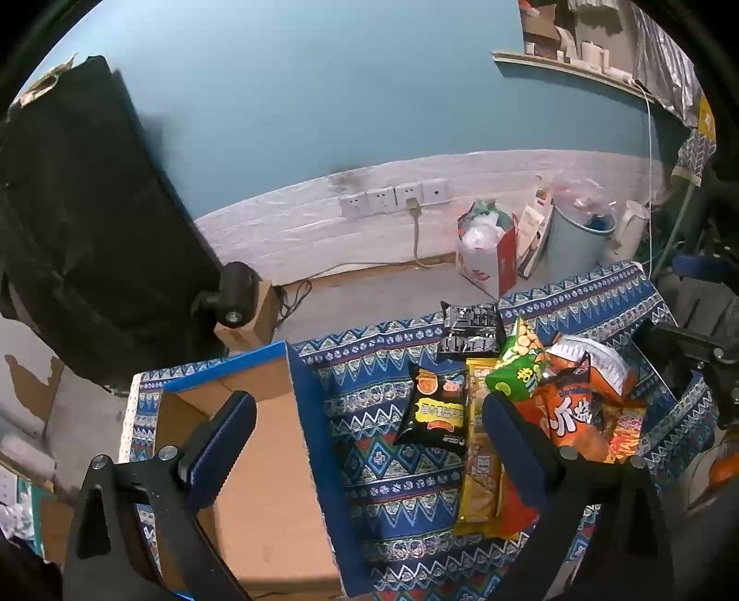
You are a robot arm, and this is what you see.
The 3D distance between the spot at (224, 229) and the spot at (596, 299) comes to 1.051 m.
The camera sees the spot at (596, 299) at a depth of 0.380 m.
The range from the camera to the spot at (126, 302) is 0.520 m.
